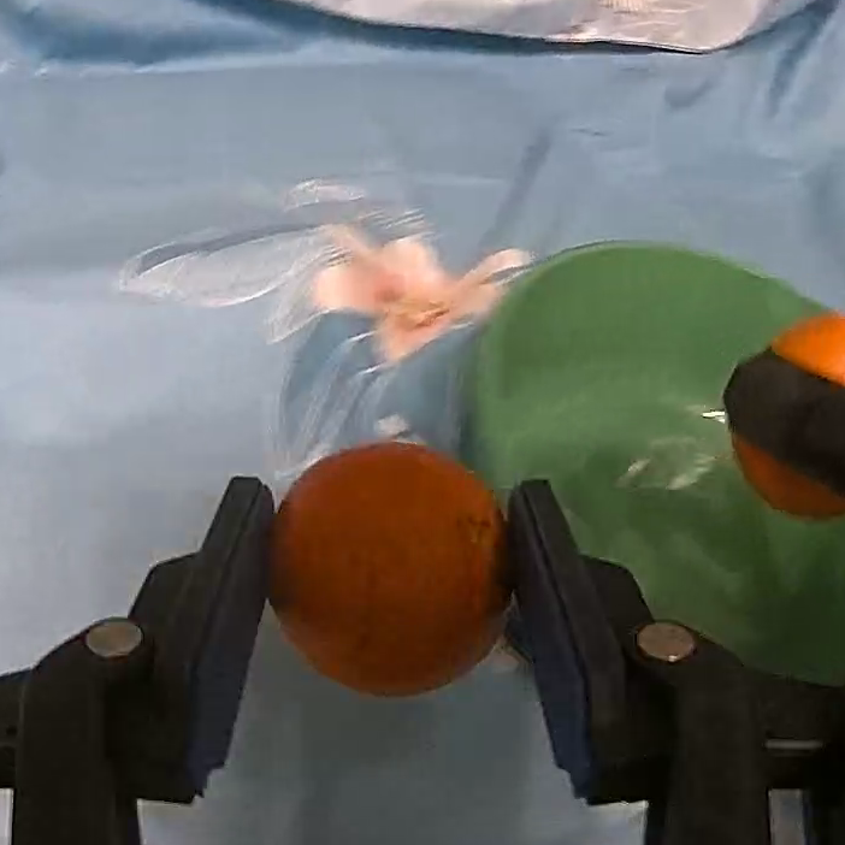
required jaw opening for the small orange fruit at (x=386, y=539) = 3.5 cm
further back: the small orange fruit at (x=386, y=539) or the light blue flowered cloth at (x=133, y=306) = The light blue flowered cloth
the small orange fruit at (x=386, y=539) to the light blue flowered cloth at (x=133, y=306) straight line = 21.9 cm
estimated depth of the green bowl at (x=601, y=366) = 28.1 cm
